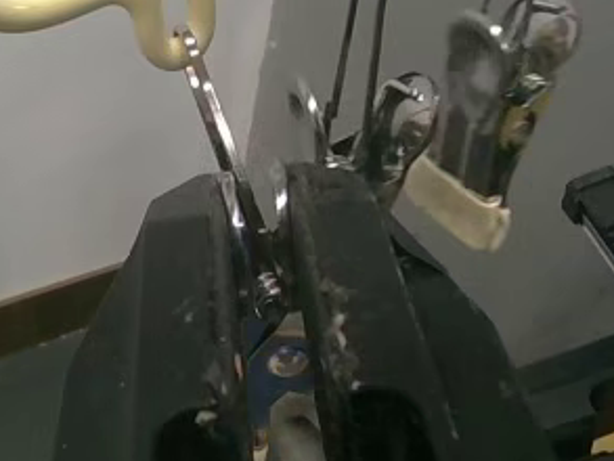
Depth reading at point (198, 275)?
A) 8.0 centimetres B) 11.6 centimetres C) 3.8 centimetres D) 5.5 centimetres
A) 8.0 centimetres
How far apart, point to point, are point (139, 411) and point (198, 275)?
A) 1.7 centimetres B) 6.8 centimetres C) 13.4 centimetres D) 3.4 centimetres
A) 1.7 centimetres
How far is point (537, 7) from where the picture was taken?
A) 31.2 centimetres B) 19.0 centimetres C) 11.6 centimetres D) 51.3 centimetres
B) 19.0 centimetres
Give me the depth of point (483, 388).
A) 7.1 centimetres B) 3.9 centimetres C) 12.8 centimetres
A) 7.1 centimetres
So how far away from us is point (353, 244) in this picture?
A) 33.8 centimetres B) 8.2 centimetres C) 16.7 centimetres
B) 8.2 centimetres
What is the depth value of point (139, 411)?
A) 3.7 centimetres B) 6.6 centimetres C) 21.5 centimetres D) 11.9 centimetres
B) 6.6 centimetres
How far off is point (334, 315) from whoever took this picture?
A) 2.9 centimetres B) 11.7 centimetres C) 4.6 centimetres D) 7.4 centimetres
D) 7.4 centimetres
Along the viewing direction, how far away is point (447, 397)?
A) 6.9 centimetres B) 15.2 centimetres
A) 6.9 centimetres
